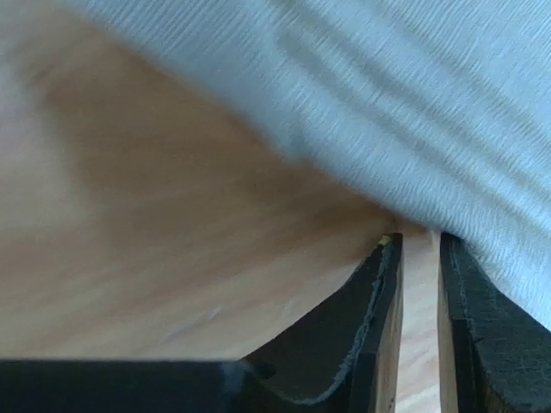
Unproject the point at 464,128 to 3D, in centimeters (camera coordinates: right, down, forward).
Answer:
(4.2, -1.7, 13.6)

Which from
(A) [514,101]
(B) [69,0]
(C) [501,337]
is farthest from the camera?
(A) [514,101]

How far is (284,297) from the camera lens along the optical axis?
151 mm

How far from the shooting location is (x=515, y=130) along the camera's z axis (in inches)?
5.47

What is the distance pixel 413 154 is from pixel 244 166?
0.036 meters

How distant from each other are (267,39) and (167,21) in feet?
0.057

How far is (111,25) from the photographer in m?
0.118

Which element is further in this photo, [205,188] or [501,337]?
[205,188]

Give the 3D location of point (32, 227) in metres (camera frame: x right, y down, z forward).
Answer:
(-0.043, 0.004, 0.131)

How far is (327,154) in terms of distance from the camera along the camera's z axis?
13.7cm

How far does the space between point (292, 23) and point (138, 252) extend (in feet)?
0.181

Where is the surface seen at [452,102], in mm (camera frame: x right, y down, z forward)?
(38, -22, 132)

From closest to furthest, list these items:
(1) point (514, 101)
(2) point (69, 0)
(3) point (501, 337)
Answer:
1. (3) point (501, 337)
2. (2) point (69, 0)
3. (1) point (514, 101)

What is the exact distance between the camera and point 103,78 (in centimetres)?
12.2

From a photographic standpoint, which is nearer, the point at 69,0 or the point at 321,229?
the point at 69,0

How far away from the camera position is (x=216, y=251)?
0.464 ft

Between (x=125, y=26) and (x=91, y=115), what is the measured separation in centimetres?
1.8

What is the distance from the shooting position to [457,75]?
0.130m

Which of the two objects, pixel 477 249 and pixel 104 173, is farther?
pixel 477 249

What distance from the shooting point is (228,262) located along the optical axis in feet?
0.469

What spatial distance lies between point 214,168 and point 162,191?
11mm

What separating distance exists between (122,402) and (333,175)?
0.109 m

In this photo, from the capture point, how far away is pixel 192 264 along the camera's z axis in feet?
0.463
